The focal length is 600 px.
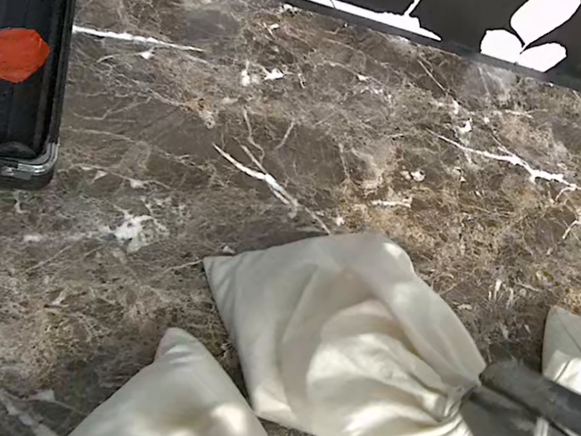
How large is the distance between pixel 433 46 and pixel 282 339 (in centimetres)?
46.9

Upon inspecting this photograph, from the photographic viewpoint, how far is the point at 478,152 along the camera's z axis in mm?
638

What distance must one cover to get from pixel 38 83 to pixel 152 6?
13.7cm

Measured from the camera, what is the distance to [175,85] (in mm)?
529

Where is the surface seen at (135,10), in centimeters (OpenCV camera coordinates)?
(-11.6, -15.8, 54.8)

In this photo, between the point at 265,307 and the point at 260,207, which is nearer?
the point at 265,307

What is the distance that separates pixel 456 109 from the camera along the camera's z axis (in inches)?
25.85

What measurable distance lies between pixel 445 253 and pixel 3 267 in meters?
0.34

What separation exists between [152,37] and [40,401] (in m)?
0.28

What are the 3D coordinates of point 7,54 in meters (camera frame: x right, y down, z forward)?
(-0.177, -0.101, 0.470)

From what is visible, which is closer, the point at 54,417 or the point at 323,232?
the point at 54,417

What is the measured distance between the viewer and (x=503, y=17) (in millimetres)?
712

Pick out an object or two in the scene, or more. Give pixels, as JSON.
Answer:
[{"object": "soil bag", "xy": [350, 348]}]

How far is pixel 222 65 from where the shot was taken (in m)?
0.56

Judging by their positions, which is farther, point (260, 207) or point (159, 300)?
point (260, 207)

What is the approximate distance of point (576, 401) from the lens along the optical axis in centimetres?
19.6

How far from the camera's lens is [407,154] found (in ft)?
1.95

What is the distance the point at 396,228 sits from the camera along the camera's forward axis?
0.54 m
